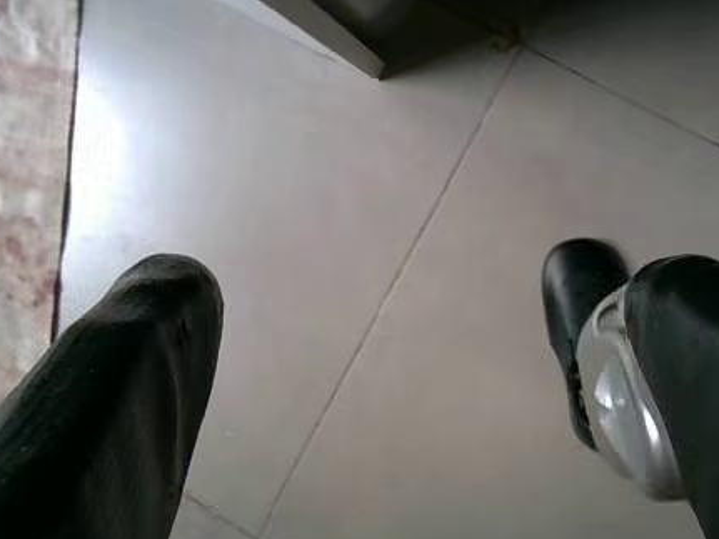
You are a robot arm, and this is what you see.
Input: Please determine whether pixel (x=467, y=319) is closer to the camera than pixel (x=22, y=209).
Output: yes
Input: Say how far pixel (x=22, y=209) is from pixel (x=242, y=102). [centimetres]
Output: ~28.8 cm
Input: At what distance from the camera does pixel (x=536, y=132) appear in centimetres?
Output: ~60.5 cm
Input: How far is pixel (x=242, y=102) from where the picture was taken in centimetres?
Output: ~66.9 cm
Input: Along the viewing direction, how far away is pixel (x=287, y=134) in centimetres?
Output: ~66.1 cm
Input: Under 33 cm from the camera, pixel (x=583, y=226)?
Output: no
